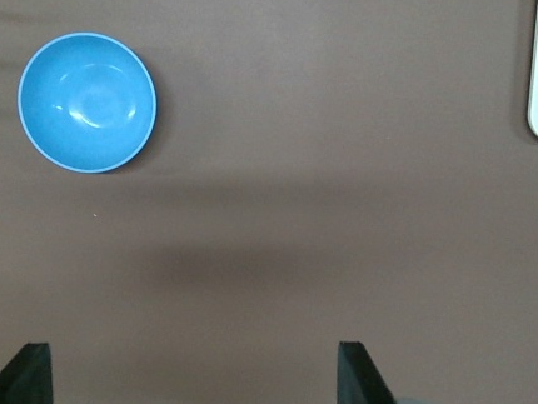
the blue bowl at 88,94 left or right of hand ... left
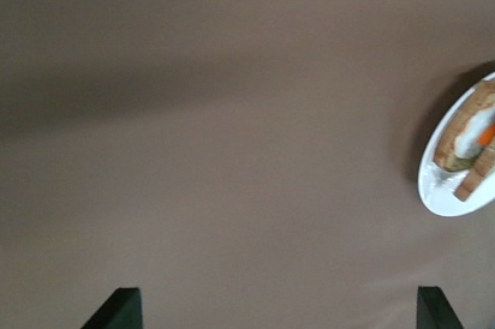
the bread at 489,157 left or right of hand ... right
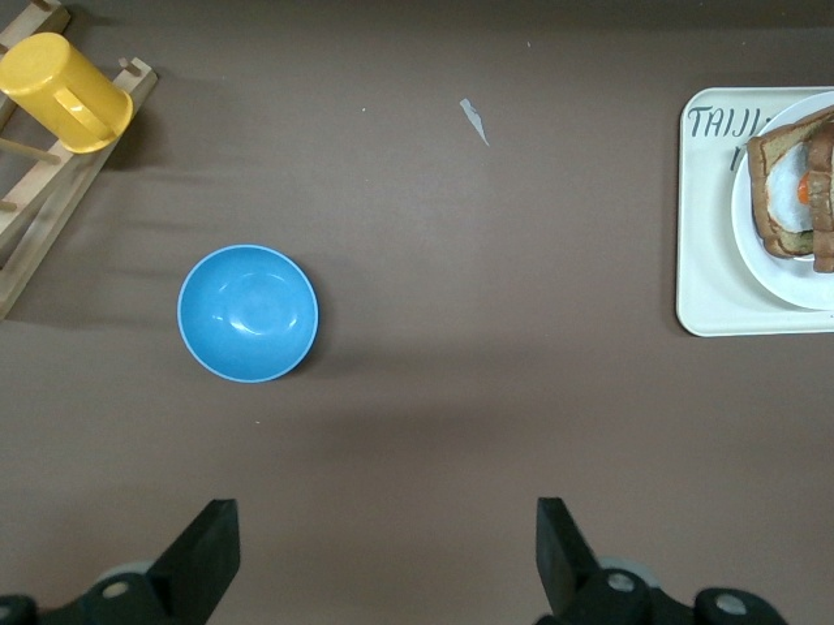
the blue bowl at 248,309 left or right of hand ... left
